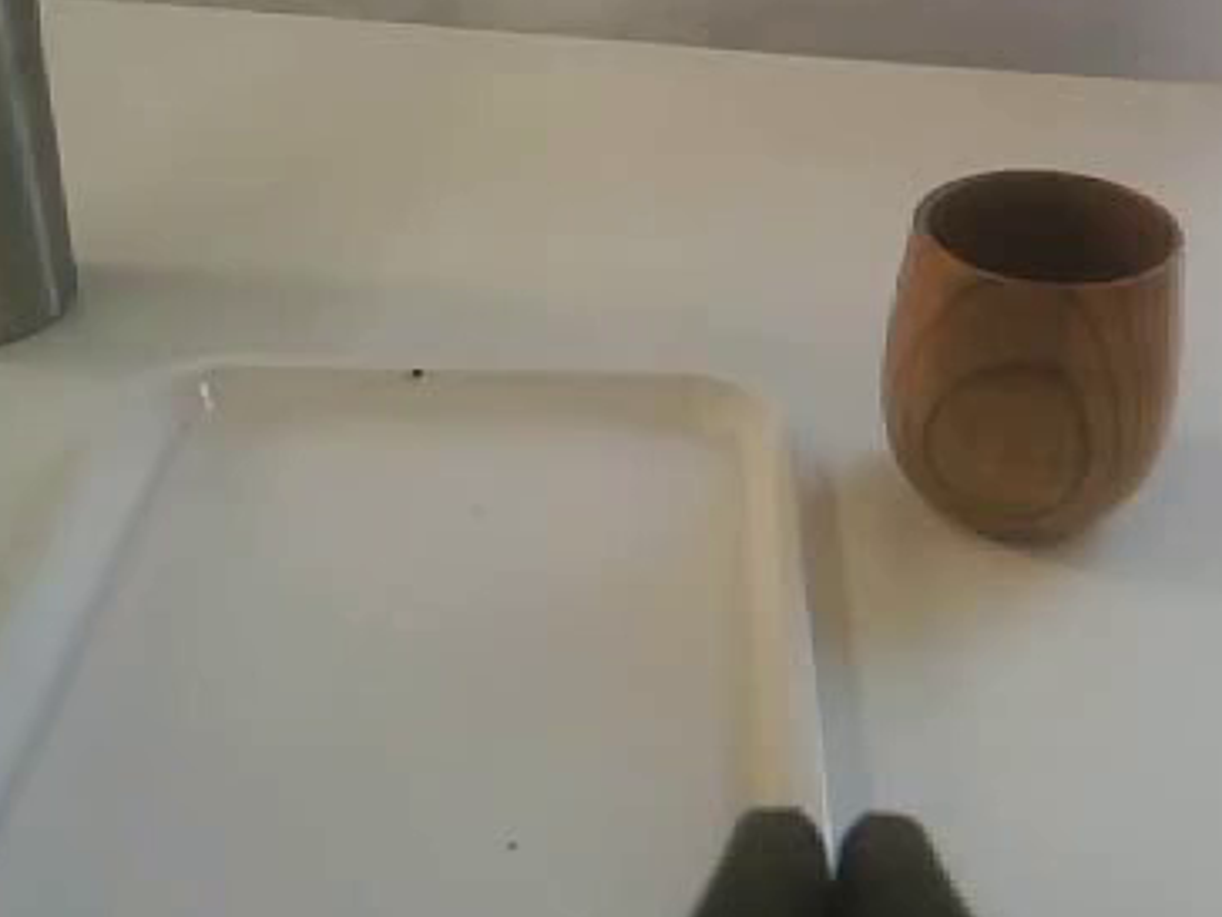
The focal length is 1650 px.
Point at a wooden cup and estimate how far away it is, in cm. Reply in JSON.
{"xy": [1035, 324], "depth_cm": 40.8}
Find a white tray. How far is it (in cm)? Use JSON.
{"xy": [370, 713], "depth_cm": 38.3}
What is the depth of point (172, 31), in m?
0.755
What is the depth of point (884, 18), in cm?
75.8
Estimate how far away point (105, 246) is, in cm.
57.6
